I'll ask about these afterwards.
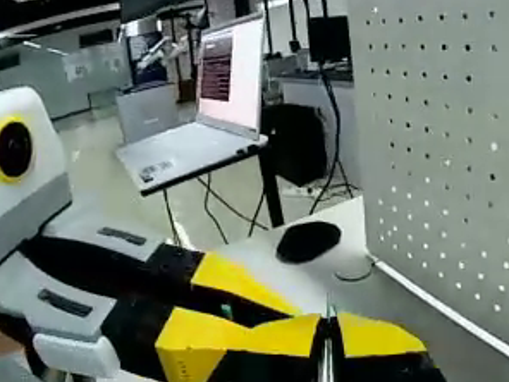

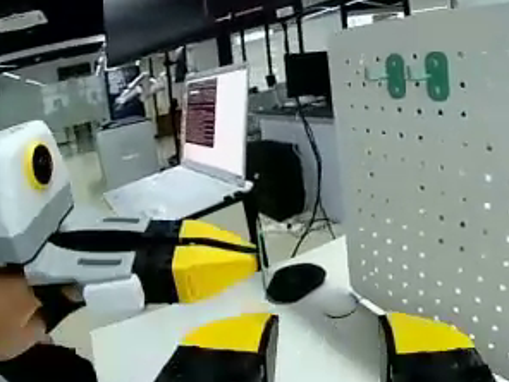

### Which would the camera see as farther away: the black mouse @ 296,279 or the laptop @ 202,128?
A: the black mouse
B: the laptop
B

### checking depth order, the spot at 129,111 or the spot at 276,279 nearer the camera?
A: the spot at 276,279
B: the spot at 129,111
A

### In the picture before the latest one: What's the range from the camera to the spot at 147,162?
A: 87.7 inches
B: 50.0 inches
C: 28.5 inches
C

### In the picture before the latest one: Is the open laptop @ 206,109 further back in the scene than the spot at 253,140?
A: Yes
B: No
A

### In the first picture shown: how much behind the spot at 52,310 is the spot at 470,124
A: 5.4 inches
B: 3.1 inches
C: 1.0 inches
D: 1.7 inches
A

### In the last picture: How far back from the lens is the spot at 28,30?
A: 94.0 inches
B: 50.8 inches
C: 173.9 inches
C

